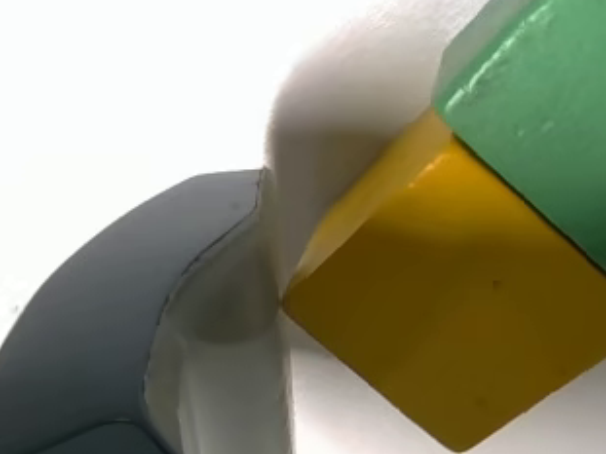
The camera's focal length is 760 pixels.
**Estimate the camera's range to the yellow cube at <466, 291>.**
roughly 4.3 in

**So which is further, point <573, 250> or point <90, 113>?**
point <90, 113>

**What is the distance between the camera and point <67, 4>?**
roughly 6.0 in

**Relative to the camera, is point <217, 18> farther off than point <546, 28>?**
yep

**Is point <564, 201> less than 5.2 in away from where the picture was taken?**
yep

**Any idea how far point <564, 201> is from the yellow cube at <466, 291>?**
roughly 0.7 in

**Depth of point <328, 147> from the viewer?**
roughly 6.0 in

